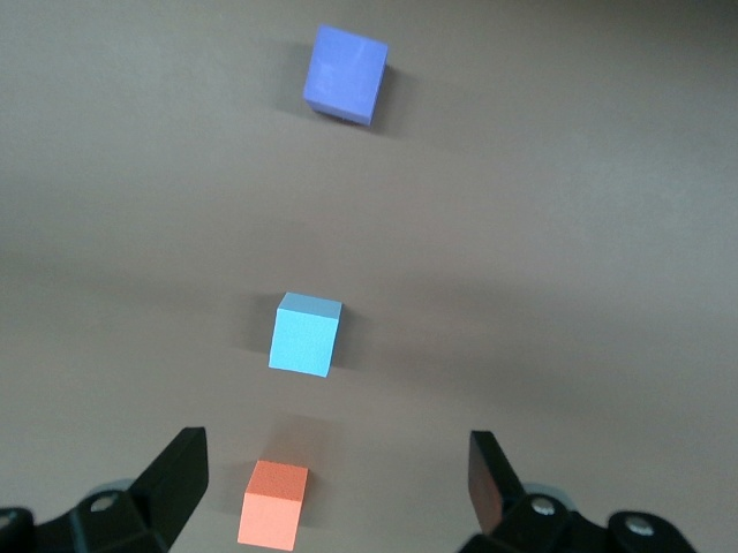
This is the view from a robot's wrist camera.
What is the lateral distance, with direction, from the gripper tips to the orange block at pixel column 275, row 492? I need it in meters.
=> That's 0.091m to the left.
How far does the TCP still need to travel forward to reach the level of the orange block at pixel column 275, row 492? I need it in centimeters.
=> 29.2cm or so.
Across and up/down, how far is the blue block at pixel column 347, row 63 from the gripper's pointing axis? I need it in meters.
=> You'd move 0.007m to the left and 0.214m up.
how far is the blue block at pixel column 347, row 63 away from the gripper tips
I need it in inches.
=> My estimate: 12.5in.
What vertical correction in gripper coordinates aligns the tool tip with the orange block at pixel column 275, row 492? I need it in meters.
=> Go 0.205m down.
